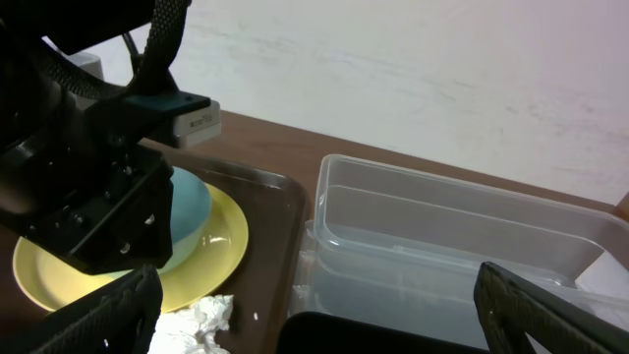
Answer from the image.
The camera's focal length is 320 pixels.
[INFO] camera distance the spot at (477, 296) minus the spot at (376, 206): -257 millimeters.
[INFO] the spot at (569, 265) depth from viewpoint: 357 millimeters.
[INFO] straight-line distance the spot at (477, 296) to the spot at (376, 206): 258 millimeters.
